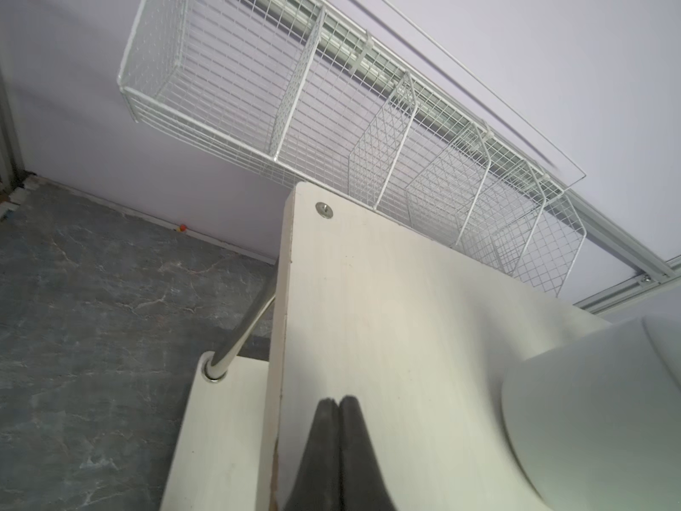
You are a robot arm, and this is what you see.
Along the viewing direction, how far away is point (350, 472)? Around 6.4 cm
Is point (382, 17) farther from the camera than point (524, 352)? Yes
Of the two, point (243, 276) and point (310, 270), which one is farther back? Point (243, 276)
